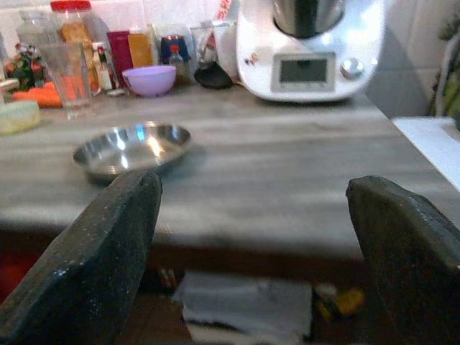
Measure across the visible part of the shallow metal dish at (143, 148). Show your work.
Physical size ≈ 14.4 cm
Endpoints: (75, 162), (190, 139)
Size in pixels = sqrt((190 - 75)^2 + (162 - 139)^2) = 117 px
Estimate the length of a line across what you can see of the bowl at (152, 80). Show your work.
Physical size ≈ 12.2 cm
Endpoints: (126, 84), (175, 78)
Size in pixels = sqrt((175 - 126)^2 + (84 - 78)^2) = 49 px
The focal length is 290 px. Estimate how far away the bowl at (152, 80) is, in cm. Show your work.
Depth = focal length * physical size / size in pixels = 290 * 12.2 / 49 = 72.2 cm
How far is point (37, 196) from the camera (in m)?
0.34
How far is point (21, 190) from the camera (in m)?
0.36
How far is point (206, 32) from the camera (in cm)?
79.1
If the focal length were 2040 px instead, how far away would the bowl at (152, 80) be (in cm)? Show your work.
Depth = focal length * physical size / size in pixels = 2040 * 12.2 / 49 = 507.9 cm
